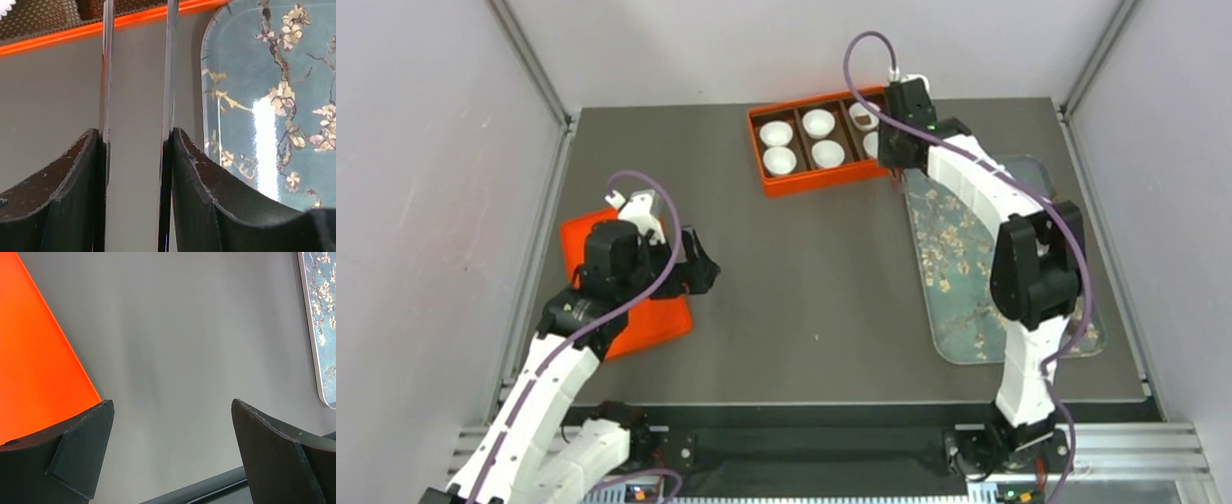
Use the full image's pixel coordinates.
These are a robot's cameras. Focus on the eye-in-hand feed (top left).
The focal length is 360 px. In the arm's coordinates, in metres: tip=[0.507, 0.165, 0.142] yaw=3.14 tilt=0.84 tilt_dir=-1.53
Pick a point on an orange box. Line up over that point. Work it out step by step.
Orange box: at (37, 40)
Where the gripper would land: (144, 110)
Offset right in the image ≈ -0.063 m
Offset up in the image ≈ 0.047 m
Image right, in the arm's axes = (cos(yaw), sin(yaw)) = (cos(3.14), sin(3.14)) = (-1.000, 0.002)
Image up, in the arm's axes = (-sin(yaw), cos(yaw)) = (-0.002, -1.000)
Move = offset right * image right + offset up * image up = -0.063 * (-1.000, 0.002) + 0.047 * (-0.002, -1.000) = (0.063, -0.047) m
New position = tip + move = (0.507, 0.165) + (0.063, -0.047) = (0.570, 0.118) m
Distance to move = sqrt(0.063^2 + (-0.047)^2) = 0.079 m
Lined up before the move (within 0.02 m)? 0.079 >= 0.02, so no
